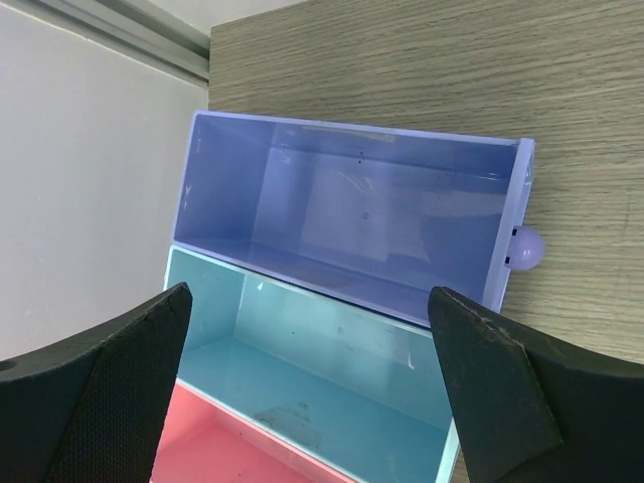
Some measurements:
Prompt: Identify whichever of the pink tray located at x=231, y=443 and the purple tray located at x=362, y=216 lies farther from the camera.
Response: The pink tray is further.

Prompt: Compute the depth of the light blue tray located at x=333, y=373 in camera coordinates. Report lengths in mm.
Response: About 255 millimetres.

Prompt: What is the distance between the camera and point x=391, y=76 in mm?
Response: Close to 231 millimetres.

Prompt: what depth is point x=613, y=189 at
Report lengths in mm.
Response: Point x=613, y=189 sits about 182 millimetres away.

Prompt: How much farther into the scene does point x=351, y=321 lie than point x=115, y=326 in mm?
Response: Approximately 146 millimetres.

